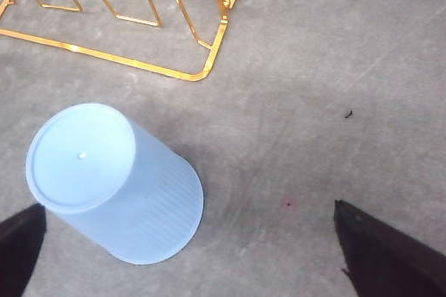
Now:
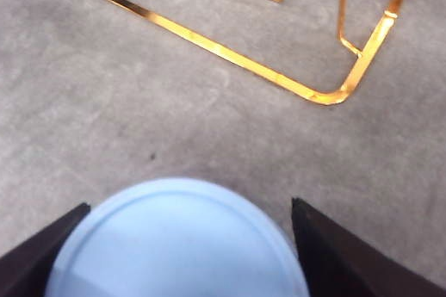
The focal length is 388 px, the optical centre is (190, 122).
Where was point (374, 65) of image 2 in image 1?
[220, 53]
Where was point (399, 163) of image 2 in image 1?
[241, 104]
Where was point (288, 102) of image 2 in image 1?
[175, 84]
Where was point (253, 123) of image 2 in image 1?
[155, 101]
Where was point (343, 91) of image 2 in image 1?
[205, 71]
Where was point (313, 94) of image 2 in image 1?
[188, 76]
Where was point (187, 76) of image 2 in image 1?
[109, 82]
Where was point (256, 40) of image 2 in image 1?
[149, 51]
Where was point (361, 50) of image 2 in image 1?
[211, 45]
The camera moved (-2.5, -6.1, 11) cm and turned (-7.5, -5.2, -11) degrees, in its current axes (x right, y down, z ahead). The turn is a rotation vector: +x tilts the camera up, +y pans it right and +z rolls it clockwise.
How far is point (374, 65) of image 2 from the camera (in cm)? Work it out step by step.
Same point in image 1: (220, 53)
Lens distortion: small
Without the rotation = (220, 53) rotated by (7.5, 5.2, 11) degrees = (275, 9)
Parallax in x = 275 - 374 = -99 px
Pixels from centre = 275 - 190 = 85 px
Depth = (focal length · move right - pixels from centre · move ahead) / parallax = (388 · (-2.5) - 85 · 11) / (-99) = (-970 - 935) / (-99) = -1905 / (-99) = 19.2 cm
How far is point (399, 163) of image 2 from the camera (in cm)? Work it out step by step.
Same point in image 1: (241, 104)
Lens distortion: small
Without the rotation = (241, 104) rotated by (7.5, 5.2, 11) degrees = (286, 66)
Parallax in x = 286 - 399 = -113 px
Pixels from centre = 286 - 190 = 96 px
Depth = (focal length · move right - pixels from centre · move ahead) / parallax = (388 · (-2.5) - 96 · 11) / (-113) = (-970 - 1056) / (-113) = -2026 / (-113) = 17.9 cm
